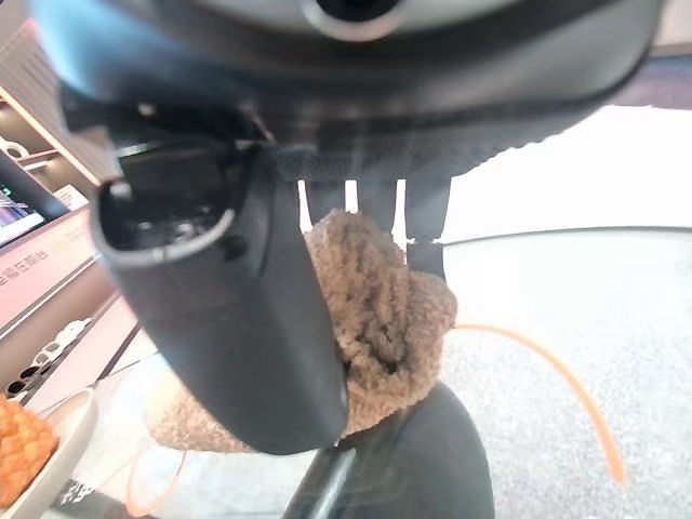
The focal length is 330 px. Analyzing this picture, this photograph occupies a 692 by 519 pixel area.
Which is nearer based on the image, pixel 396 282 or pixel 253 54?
pixel 253 54

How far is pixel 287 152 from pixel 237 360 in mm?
42

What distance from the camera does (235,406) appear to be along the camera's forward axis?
73 mm

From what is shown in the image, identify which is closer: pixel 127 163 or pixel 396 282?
pixel 127 163

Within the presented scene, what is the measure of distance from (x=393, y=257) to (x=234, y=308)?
53 mm

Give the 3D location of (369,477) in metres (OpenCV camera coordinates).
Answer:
(0.010, 0.083, 0.130)

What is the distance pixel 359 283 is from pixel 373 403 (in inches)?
1.38

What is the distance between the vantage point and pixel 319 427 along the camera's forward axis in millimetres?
83

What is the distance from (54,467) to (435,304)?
389mm

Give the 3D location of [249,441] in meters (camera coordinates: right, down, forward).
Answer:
(-0.024, 0.043, 0.081)

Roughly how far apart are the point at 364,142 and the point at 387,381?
0.065m

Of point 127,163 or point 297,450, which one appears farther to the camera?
point 297,450

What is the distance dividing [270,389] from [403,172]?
0.186ft

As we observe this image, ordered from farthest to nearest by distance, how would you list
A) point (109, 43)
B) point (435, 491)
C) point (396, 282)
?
point (435, 491), point (396, 282), point (109, 43)

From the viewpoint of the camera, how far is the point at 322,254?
0.092 meters

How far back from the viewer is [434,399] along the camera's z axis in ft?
0.457

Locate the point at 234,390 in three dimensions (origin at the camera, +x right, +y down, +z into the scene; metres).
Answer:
(-0.023, 0.026, 0.070)

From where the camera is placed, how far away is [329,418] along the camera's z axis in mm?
84

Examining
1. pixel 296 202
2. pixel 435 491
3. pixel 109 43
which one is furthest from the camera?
pixel 435 491

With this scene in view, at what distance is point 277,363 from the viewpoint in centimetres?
6.8

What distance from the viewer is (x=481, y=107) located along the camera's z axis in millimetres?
53

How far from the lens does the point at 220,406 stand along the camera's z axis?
7.2cm

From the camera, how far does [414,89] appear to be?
4.9 cm
